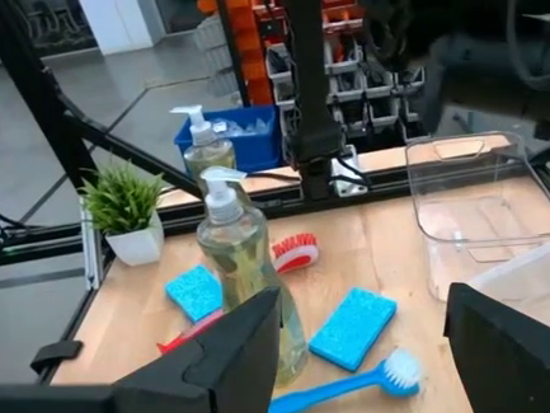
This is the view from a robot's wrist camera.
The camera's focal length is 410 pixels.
**Question:** If the gripper swept sideways toward the soap bottle at (x=233, y=230), which of its sides, right or left, would the gripper reach first, as seen from the camera?
**Answer:** Right.

**Question:** Suppose someone mistakenly exchanged the positions of the blue brush at (x=396, y=375) and the soap bottle at (x=233, y=230). Would the blue brush at (x=396, y=375) end up on the left or right of the soap bottle at (x=233, y=230) from this camera's view?
**Answer:** Left.

